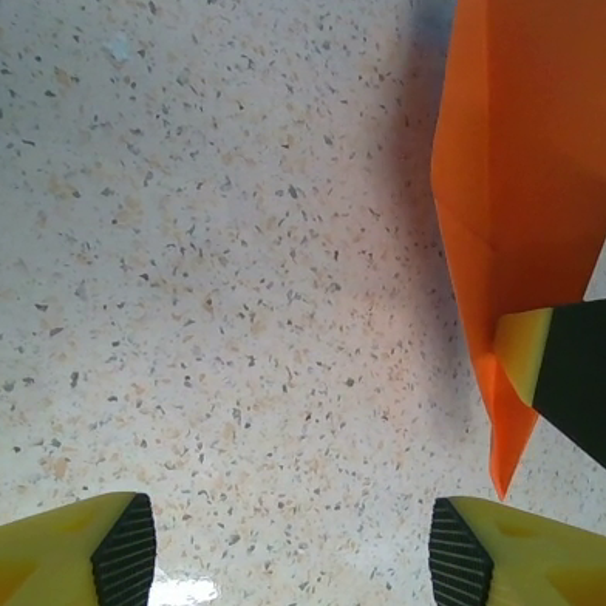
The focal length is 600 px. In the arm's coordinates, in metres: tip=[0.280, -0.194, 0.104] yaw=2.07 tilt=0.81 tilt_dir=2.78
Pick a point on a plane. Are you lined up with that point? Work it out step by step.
Plane: at (540, 135)
Spot straight below the gripper: (80, 428)
Error right in the image: about 0.167 m
Error up in the image: about 0.104 m
Image right, in the arm's axes = (cos(yaw), sin(yaw)) = (cos(2.07), sin(2.07)) = (-0.479, 0.878)
Image up, in the arm's axes = (-sin(yaw), cos(yaw)) = (-0.878, -0.479)
Move = error right * image right + error up * image up = 0.167 * (-0.479, 0.878) + 0.104 * (-0.878, -0.479) = (-0.171, 0.097) m
Target = tip + move = (0.280, -0.194) + (-0.171, 0.097) = (0.109, -0.097) m
Distance to move = sqrt((-0.171)^2 + 0.097^2) = 0.197 m
Lined up (within 0.02 m)? 0.197 >= 0.02, so no
